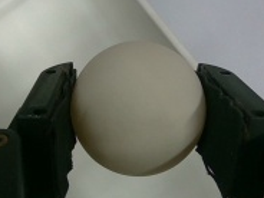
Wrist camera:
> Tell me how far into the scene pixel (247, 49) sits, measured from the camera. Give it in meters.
About 0.232m from the camera.
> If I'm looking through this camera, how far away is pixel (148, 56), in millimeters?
Roughly 90mm from the viewpoint.
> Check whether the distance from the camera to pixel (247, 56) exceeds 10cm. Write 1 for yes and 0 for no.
1
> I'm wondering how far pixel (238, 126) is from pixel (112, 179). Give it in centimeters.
Looks like 15.8cm.
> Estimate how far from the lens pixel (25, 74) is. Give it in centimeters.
About 23.2cm.
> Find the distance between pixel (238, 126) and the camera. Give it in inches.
3.0in or so.
